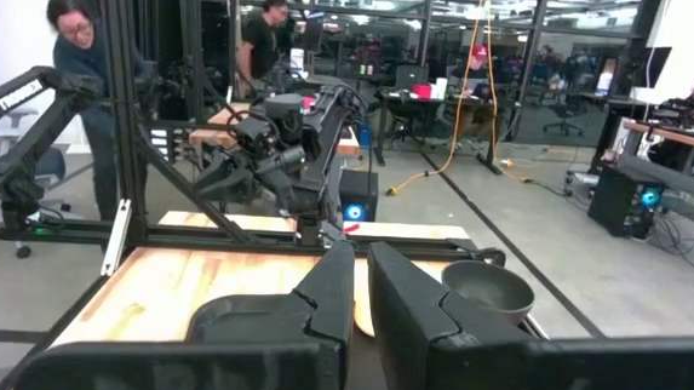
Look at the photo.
**The point at <385, 211>: less than 6 meters from camera?
A. No
B. Yes**
B

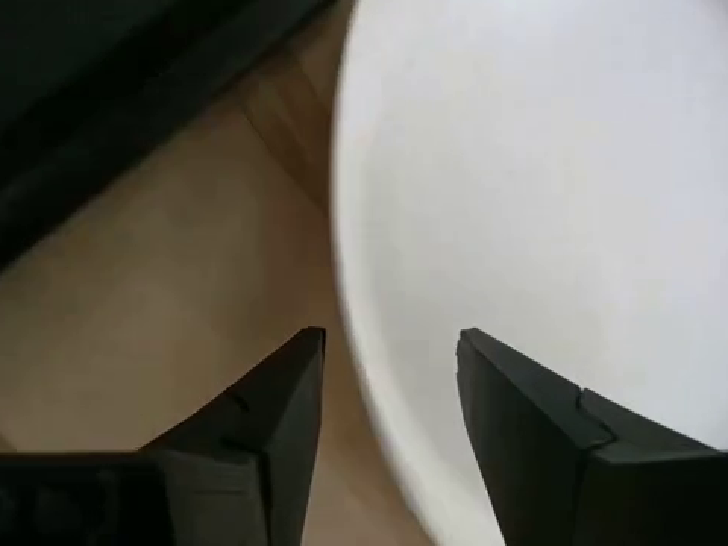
**The point at <255, 269>: less than 0.051 meters from camera?
A. Yes
B. No**
B

